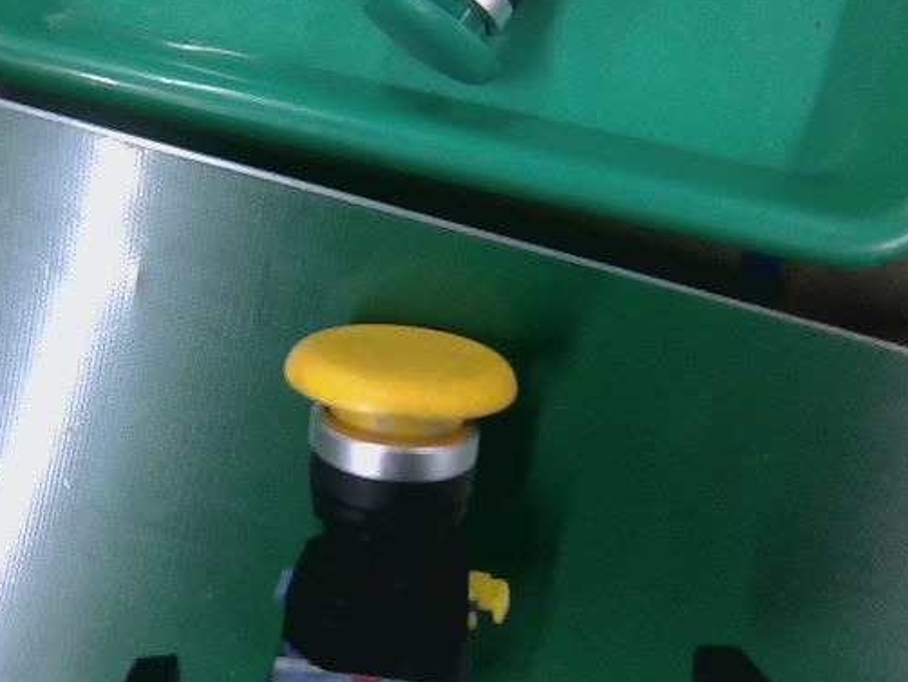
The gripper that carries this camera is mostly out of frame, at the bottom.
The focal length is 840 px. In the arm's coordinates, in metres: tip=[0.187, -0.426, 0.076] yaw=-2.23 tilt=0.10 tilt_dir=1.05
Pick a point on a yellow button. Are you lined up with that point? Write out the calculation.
Yellow button: pixel (391, 380)
Where the gripper would land: (430, 670)
Gap right in the image: about -0.005 m
Gap up in the image: about 0.059 m
Image right, in the arm's axes = (cos(yaw), sin(yaw)) = (cos(-2.23), sin(-2.23)) = (-0.612, -0.790)
Image up, in the arm's axes = (-sin(yaw), cos(yaw)) = (0.790, -0.612)
Move = gap right * image right + gap up * image up = -0.005 * (-0.612, -0.790) + 0.059 * (0.790, -0.612) = (0.050, -0.032) m
New position = tip + move = (0.187, -0.426) + (0.050, -0.032) = (0.237, -0.458) m
Length of the move = sqrt(0.050^2 + (-0.032)^2) = 0.059 m
Lined up (within 0.02 m)? 0.059 >= 0.02, so no
